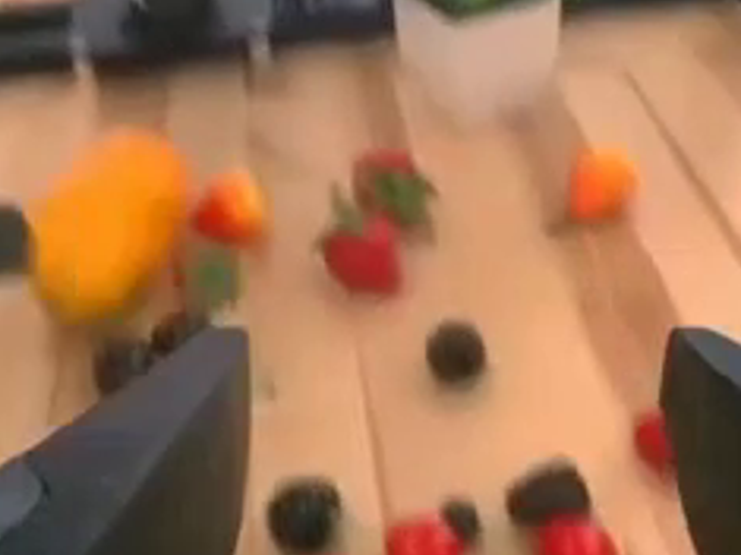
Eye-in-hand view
1. If the round red fruit at (575, 547) were slid straight up to the top edge of the photo, would it still be in the left half?
No
2. If you walked around to the far side and faced the camera, would the round red fruit at (575, 547) be on your right or left relative to the red strawberry at (357, 247)?
Left
